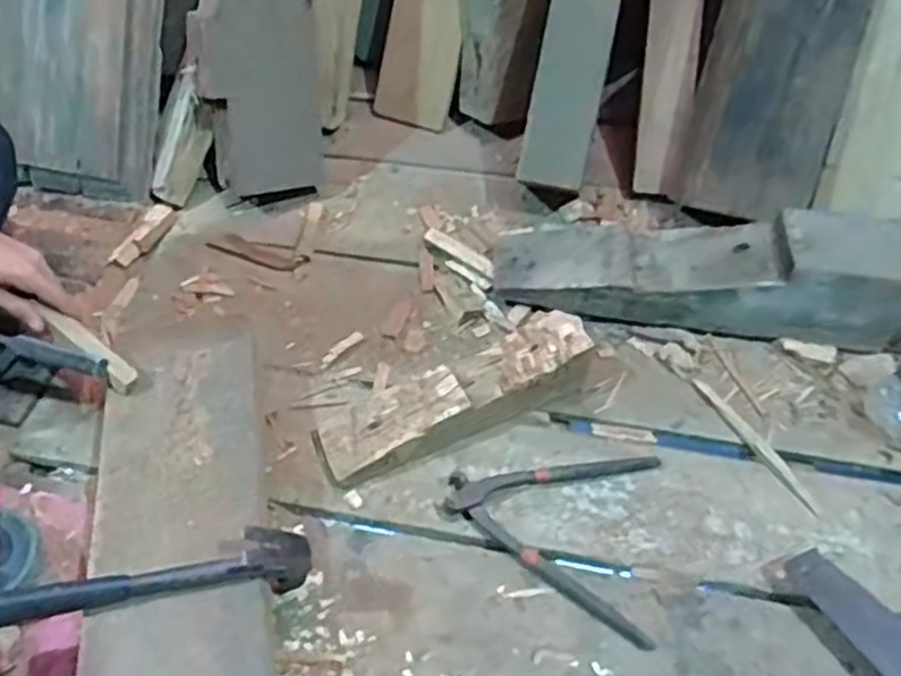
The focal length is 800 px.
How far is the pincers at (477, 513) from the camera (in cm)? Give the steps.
Opposite edges: (449, 478), (653, 647)
True span ≈ 24.8 cm
Apparent span = √((653 − 449)² + (647 − 478)²) = 265 px
Distance from the camera = focal length × true span / apparent span = 800 × 24.8 / 265 = 74.9 cm
